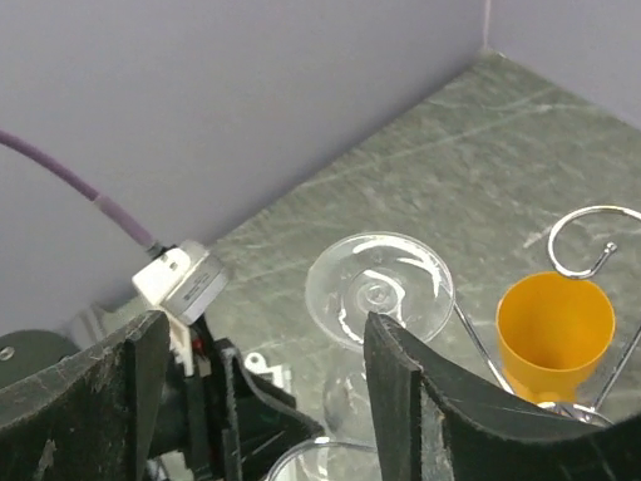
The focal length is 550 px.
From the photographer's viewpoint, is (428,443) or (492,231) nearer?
(428,443)

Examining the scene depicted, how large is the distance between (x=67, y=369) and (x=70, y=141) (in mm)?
543

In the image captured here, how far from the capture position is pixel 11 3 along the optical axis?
1.537 feet

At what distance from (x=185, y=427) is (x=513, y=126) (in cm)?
61.6

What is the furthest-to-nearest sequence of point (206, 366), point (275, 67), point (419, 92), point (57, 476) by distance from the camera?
point (419, 92) > point (275, 67) > point (206, 366) > point (57, 476)

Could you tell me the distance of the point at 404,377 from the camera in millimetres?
97

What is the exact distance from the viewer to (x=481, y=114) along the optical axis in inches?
30.76

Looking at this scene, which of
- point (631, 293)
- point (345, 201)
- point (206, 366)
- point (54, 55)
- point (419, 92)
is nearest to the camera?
point (206, 366)

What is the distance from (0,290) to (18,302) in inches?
1.20

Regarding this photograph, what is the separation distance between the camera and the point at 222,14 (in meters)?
0.588

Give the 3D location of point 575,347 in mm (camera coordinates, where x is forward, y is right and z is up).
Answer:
(467, 213, -90)

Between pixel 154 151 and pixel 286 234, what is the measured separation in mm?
205

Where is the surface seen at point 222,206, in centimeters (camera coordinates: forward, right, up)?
(75.4, -13.7, 4.7)

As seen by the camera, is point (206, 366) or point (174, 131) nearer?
point (206, 366)

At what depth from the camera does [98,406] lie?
9.0 cm

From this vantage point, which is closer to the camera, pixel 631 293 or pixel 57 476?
pixel 57 476

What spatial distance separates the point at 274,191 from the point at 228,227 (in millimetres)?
84

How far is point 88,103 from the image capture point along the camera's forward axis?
56.1 centimetres

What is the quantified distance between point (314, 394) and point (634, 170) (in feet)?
1.527

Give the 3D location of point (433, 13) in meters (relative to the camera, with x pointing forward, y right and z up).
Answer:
(0.762, 0.153, 0.310)

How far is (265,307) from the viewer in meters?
0.681

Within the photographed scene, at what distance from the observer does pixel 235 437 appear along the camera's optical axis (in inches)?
12.79

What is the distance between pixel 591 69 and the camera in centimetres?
72.7
